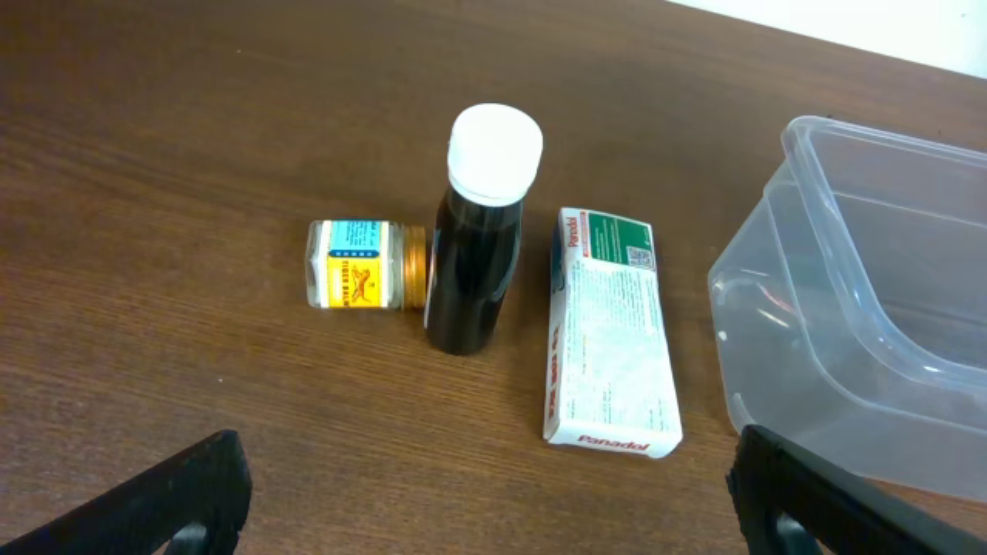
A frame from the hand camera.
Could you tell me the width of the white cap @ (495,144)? Measured across, the white cap @ (495,144) comes to 0.03 meters.
